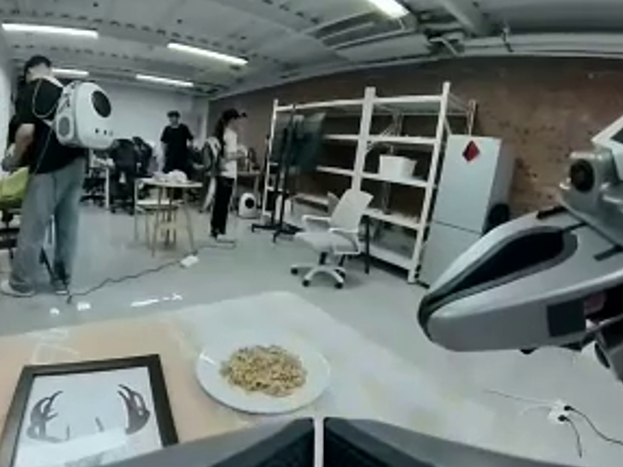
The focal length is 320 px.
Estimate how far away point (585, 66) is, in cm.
235.2
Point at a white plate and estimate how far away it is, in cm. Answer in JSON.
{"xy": [211, 357], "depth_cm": 37.5}
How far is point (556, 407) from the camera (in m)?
1.516
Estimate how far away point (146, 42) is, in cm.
407.3
